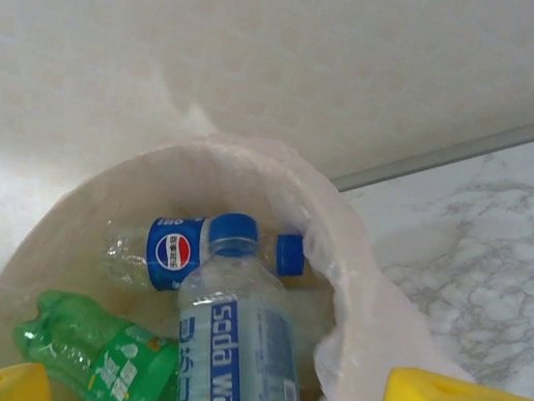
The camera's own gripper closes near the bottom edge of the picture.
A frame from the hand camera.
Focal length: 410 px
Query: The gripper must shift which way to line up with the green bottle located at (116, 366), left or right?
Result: left
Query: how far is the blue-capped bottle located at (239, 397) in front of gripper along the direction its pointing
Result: about 71 millimeters
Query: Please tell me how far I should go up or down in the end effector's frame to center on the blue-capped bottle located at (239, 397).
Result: down by 79 millimeters
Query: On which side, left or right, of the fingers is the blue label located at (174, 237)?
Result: left
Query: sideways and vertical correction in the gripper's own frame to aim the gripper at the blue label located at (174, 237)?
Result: left by 32 millimeters / down by 57 millimeters
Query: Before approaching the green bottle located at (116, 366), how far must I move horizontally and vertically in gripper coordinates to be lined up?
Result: left by 61 millimeters / down by 107 millimeters
